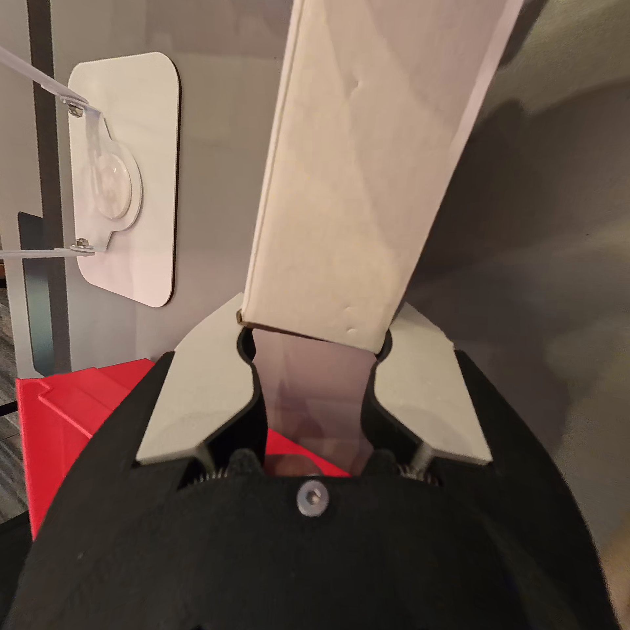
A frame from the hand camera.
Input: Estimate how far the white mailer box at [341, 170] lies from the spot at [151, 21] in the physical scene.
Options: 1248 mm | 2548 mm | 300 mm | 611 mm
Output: 300 mm
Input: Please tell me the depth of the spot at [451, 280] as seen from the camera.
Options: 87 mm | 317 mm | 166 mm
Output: 166 mm
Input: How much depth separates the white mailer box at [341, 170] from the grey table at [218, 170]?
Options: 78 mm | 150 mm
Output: 150 mm
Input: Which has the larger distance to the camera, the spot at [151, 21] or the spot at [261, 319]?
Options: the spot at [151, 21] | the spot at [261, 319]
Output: the spot at [151, 21]
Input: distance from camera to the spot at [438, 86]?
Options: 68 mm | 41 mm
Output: 68 mm
